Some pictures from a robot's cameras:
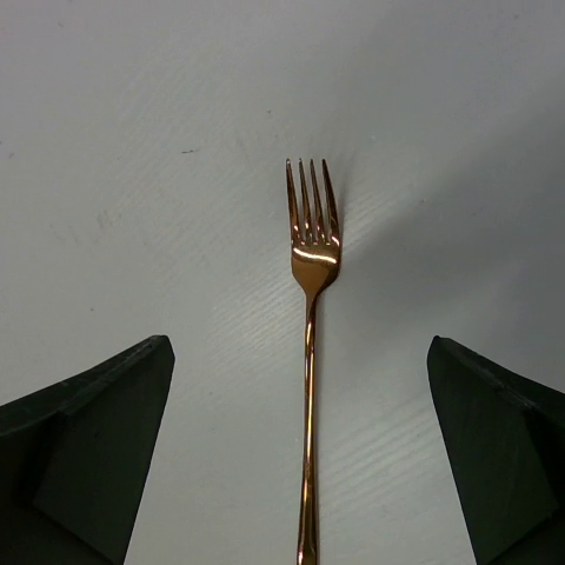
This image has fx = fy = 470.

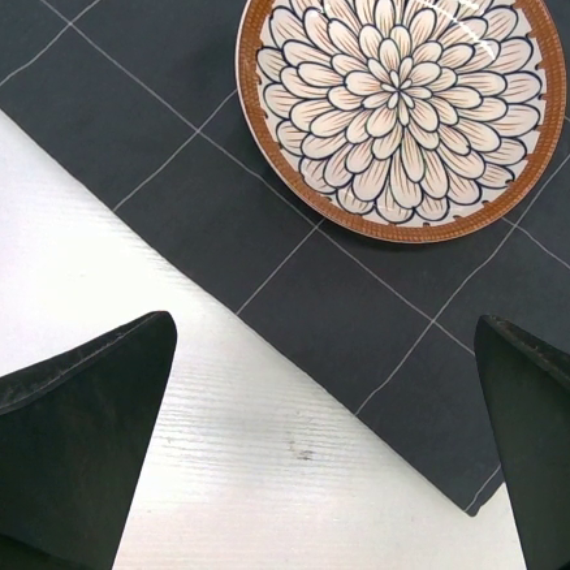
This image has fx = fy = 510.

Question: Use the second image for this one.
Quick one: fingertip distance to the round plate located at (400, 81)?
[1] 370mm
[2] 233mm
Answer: [2]

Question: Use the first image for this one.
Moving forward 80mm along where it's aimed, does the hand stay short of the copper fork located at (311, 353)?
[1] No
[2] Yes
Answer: [1]

